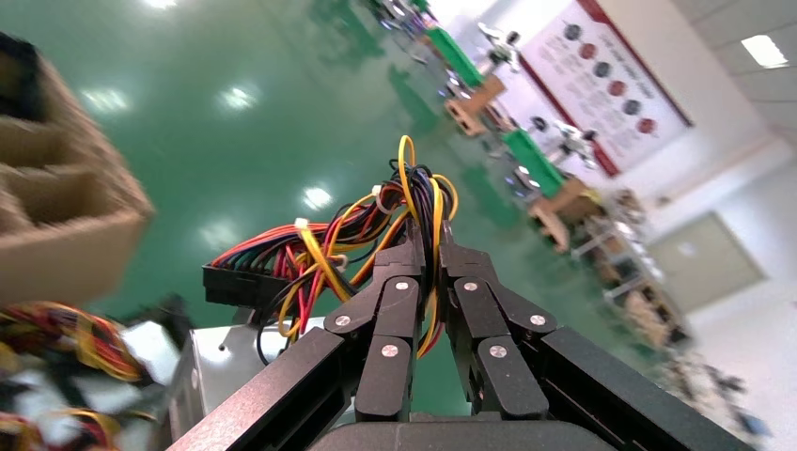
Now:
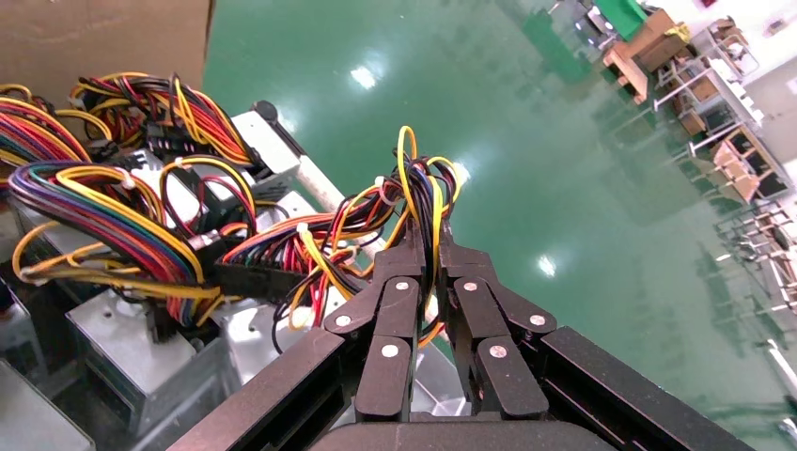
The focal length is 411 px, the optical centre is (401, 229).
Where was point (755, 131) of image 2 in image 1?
[658, 284]
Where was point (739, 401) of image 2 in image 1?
out of view
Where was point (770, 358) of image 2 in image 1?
out of view
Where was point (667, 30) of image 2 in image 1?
[581, 192]
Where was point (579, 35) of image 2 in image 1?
[509, 187]
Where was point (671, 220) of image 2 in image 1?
hidden
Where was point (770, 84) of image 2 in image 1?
[664, 247]
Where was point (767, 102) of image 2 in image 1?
[665, 262]
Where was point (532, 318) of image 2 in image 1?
on the gripper
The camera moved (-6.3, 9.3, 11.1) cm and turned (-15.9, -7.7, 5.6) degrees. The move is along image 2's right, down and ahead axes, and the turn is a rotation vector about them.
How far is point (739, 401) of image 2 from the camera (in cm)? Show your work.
In image 1: out of view, so can't triangulate
Estimated depth ≈ 310.8 cm
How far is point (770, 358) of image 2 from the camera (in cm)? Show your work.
In image 1: out of view, so can't triangulate
Estimated depth ≈ 391.1 cm
